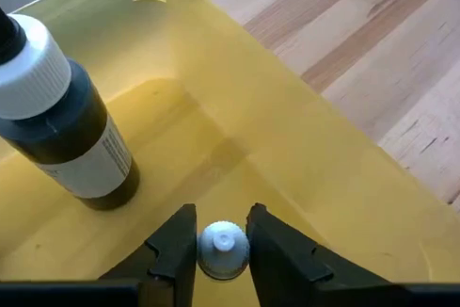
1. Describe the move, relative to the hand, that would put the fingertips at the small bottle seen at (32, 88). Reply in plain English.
You'd move 5.8 centimetres left, 4.7 centimetres up and 0.6 centimetres back.
